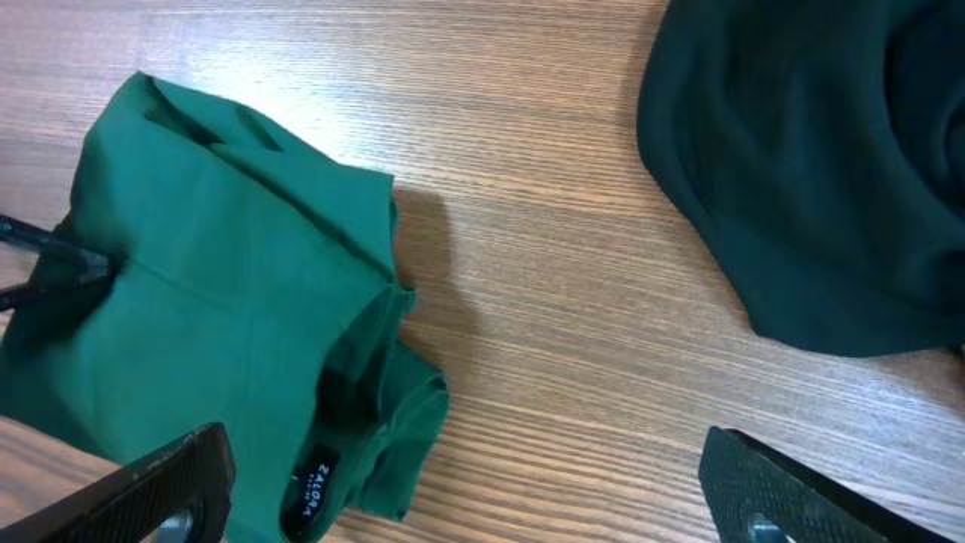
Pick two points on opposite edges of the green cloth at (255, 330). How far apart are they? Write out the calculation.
Real size ≈ 19.9 cm
Opposite edges: (118, 274), (445, 409)
Apparent size = √((445 - 118)² + (409 - 274)²) = 354 px
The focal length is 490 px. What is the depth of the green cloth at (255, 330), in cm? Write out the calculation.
Distance from the camera = focal length × real size / apparent size = 490 × 19.9 / 354 = 27.5 cm
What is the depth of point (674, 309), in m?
0.267
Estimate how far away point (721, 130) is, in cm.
23.2
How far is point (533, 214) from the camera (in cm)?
28.6
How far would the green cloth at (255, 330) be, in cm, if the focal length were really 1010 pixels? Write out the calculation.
Distance from the camera = focal length × real size / apparent size = 1010 × 19.9 / 354 = 56.8 cm
